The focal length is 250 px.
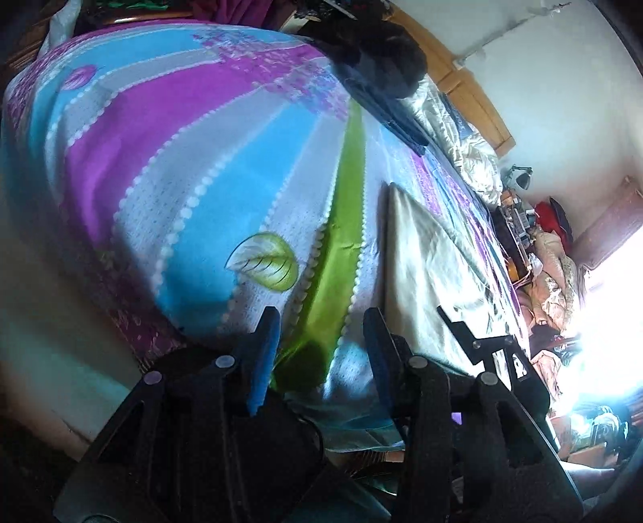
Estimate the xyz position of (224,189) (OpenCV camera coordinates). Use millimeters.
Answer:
(-62, -44, 152)

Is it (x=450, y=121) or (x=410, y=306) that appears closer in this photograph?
(x=410, y=306)

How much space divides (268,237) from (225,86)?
177 millimetres

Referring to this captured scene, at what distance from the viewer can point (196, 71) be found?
173 mm

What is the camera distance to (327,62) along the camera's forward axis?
0.543 m

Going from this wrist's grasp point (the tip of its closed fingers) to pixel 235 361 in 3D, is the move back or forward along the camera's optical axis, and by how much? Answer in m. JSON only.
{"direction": "back", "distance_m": 0.053}

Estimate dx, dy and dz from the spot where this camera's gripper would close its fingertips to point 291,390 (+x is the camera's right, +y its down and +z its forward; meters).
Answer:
(-0.017, 0.056, 0.018)

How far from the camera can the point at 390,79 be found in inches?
30.66

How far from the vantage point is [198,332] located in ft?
0.404

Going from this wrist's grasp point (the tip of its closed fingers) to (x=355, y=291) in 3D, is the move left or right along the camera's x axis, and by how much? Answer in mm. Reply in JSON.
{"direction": "right", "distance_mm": 29}

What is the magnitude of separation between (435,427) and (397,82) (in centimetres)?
114.6

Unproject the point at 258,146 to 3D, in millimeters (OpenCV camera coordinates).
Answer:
(-51, -93, 191)

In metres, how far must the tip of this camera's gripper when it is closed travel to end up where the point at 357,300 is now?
0.066

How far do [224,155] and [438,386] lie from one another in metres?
0.187

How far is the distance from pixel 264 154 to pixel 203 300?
13.0 centimetres

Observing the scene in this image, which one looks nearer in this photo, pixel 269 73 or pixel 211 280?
pixel 211 280

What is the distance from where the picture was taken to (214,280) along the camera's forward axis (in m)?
0.129

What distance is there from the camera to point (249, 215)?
0.516 ft

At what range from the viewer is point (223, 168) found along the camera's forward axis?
158mm

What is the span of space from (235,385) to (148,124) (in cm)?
17.2

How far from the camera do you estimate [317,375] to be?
0.488ft

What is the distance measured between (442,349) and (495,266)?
2.401 feet

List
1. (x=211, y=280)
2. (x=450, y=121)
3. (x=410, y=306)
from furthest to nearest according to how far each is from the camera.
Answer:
(x=450, y=121) > (x=410, y=306) > (x=211, y=280)

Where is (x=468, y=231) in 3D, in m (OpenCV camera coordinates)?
(0.436, -0.072, 0.614)

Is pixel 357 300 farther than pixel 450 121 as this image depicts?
No

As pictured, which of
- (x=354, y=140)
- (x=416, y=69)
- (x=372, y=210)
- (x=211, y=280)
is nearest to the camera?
(x=211, y=280)

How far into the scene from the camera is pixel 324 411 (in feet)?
0.514
